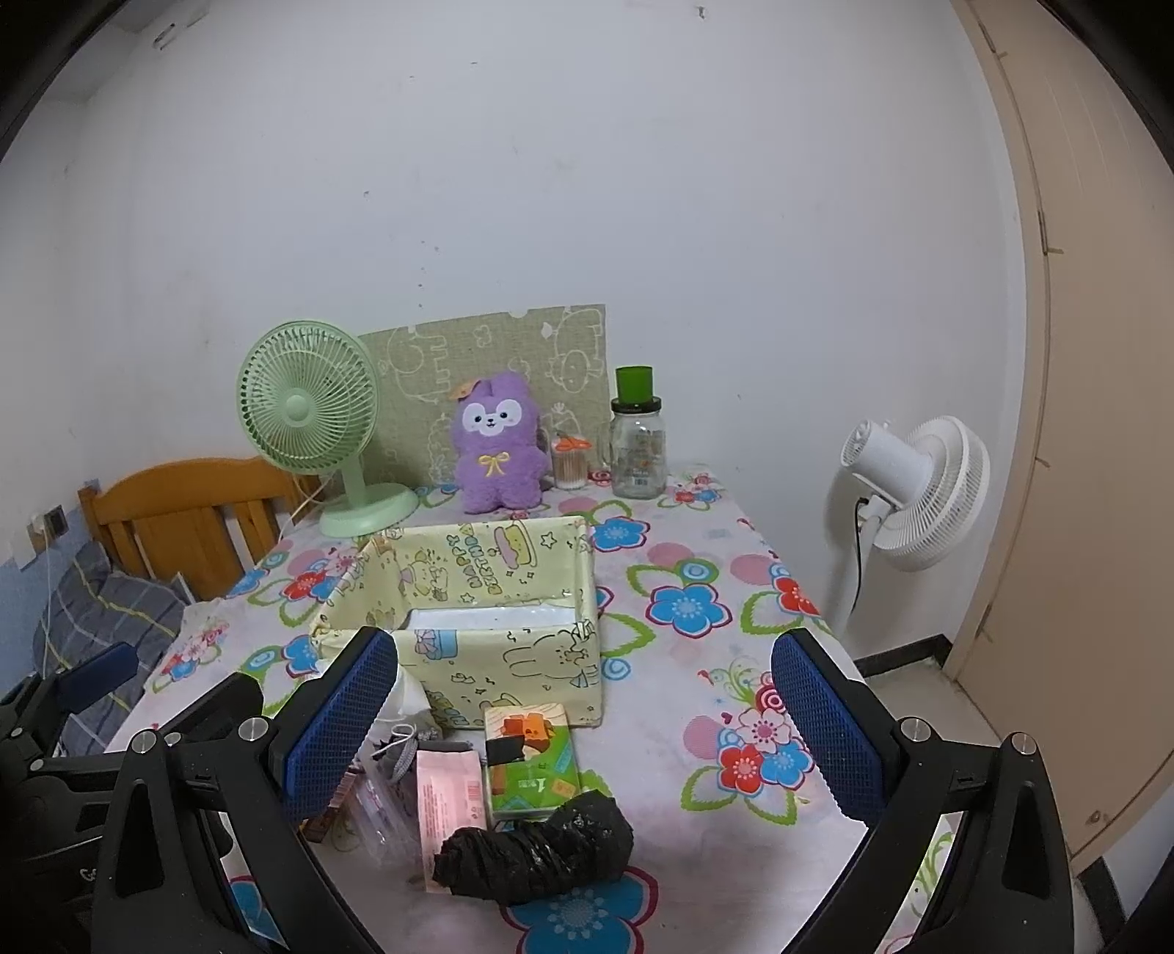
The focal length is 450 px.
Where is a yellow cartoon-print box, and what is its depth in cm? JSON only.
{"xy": [486, 610], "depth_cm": 41.2}
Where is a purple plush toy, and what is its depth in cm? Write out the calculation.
Location: (503, 465)
Edges: (454, 446), (537, 438)
Size in the image = sqrt((537 - 454)^2 + (446 - 438)^2) = 83 px
Real size: about 12.5 cm
Depth = focal length * real size / size in the image = 450 * 12.5 / 83 = 67.8 cm
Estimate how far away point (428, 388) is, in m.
0.714
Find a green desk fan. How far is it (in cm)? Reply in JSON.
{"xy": [307, 389], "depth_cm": 48.3}
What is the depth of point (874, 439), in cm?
61.0
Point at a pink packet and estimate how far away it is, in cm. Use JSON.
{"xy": [450, 789], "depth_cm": 21.7}
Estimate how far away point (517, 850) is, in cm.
18.1
